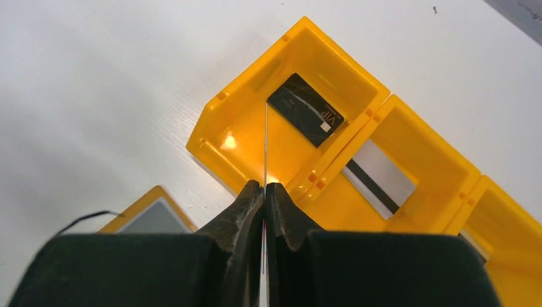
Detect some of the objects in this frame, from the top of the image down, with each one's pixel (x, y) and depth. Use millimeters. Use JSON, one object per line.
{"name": "black VIP card", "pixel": [295, 100], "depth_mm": 340}
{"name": "yellow plastic bin", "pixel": [228, 136], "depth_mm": 327}
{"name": "yellow plastic bin", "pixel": [443, 179], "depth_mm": 291}
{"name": "yellow plastic bin", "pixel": [509, 238], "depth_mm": 293}

